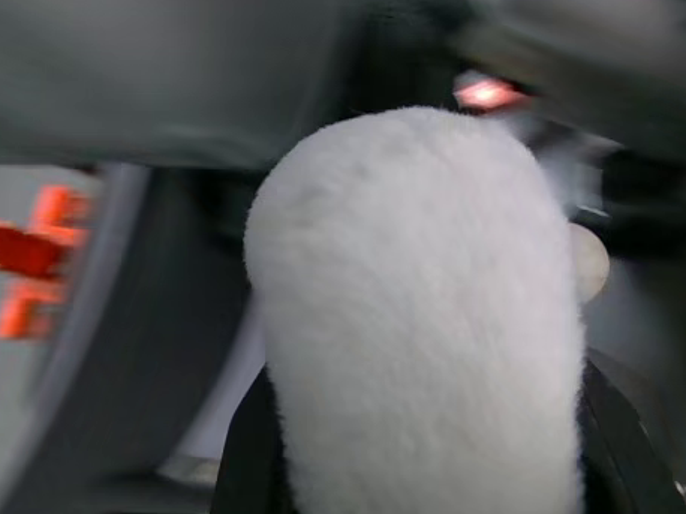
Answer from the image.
depth at the point at (504, 36) - 11.0 in
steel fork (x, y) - not in this picture
